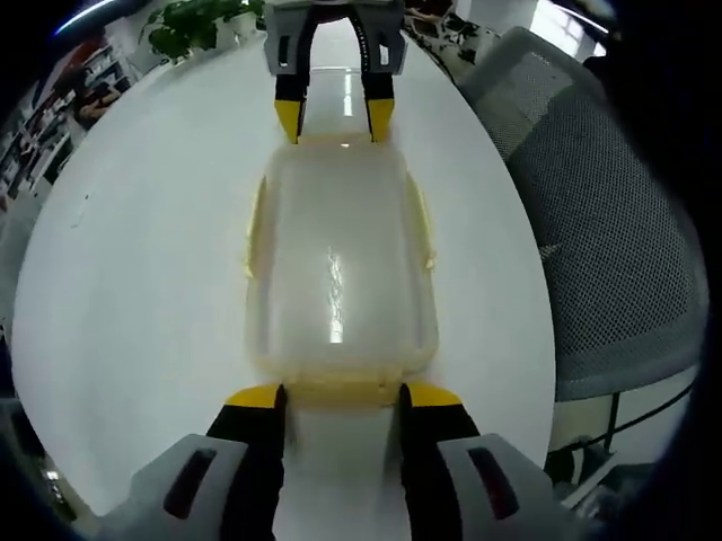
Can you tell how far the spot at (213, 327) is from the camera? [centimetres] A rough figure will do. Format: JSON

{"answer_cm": 13}

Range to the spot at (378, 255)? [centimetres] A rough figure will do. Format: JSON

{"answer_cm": 15}

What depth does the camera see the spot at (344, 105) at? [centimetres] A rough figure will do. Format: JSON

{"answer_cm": 21}

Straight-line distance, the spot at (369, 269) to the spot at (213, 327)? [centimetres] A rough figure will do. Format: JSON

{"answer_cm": 11}

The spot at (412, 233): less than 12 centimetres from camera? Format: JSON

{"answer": false}

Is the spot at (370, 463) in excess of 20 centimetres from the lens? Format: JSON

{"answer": false}

